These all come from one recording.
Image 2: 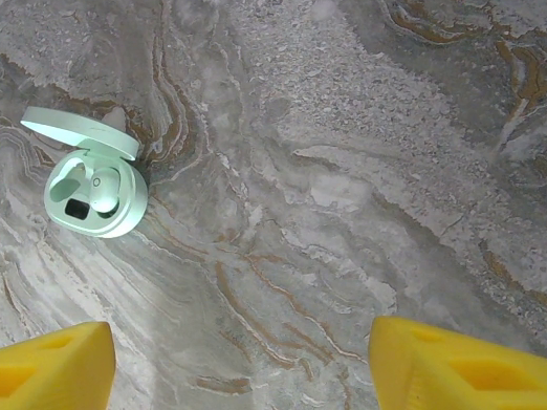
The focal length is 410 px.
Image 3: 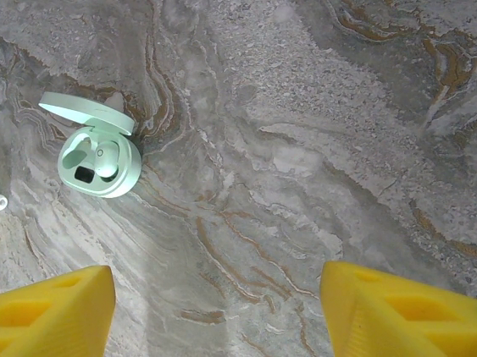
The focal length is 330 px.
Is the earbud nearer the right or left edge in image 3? left
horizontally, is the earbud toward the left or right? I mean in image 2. left
